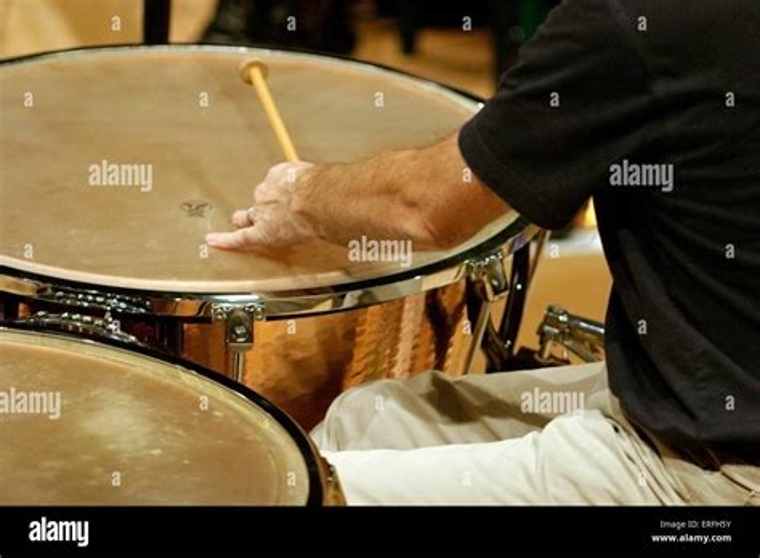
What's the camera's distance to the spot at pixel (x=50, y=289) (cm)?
275 cm, roughly.
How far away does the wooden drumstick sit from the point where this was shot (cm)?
Depth: 324 cm.
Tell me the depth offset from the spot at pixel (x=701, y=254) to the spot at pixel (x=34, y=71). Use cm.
86 cm behind.
